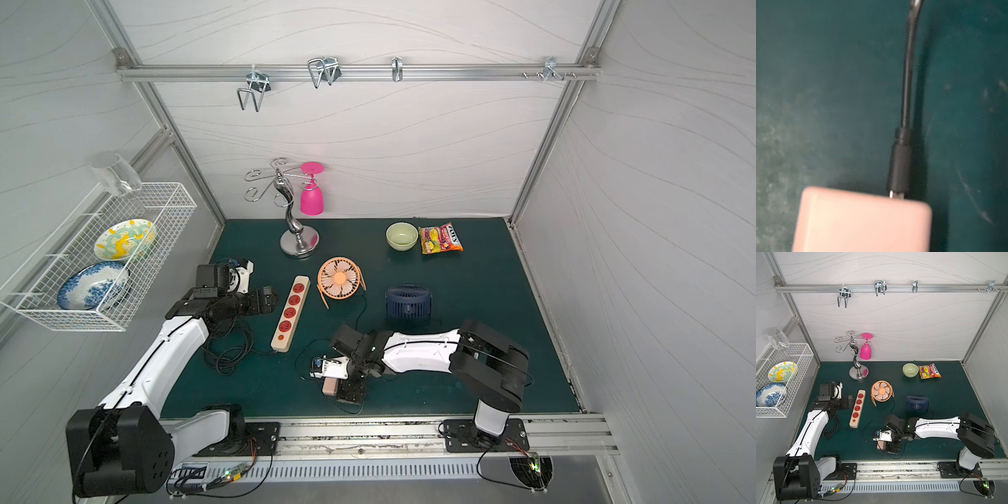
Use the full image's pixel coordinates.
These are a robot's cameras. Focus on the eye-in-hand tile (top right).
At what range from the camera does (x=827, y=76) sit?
0.401 ft

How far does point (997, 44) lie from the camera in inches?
4.92

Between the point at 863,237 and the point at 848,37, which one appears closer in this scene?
the point at 863,237

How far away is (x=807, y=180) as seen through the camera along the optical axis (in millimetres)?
114

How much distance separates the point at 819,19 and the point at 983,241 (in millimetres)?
102

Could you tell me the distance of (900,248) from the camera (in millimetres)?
85

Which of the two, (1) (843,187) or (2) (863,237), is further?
(1) (843,187)

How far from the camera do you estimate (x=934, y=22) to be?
127 millimetres

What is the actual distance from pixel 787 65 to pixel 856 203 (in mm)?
63

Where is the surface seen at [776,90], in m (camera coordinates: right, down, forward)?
(-0.042, -0.012, 0.121)

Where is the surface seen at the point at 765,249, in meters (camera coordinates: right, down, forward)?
(-0.045, 0.044, 0.108)

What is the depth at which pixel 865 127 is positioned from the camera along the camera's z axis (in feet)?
0.388

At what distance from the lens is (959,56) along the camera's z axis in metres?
0.124

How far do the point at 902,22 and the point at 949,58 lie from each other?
0.074 feet

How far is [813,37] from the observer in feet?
0.412

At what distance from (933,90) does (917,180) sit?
0.033 m

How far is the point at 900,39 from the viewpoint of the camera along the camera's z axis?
125 mm

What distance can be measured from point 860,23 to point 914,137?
0.156 feet

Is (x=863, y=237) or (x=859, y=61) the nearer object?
(x=863, y=237)

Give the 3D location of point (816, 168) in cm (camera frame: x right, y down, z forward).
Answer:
(-2.5, 1.6, 11.5)
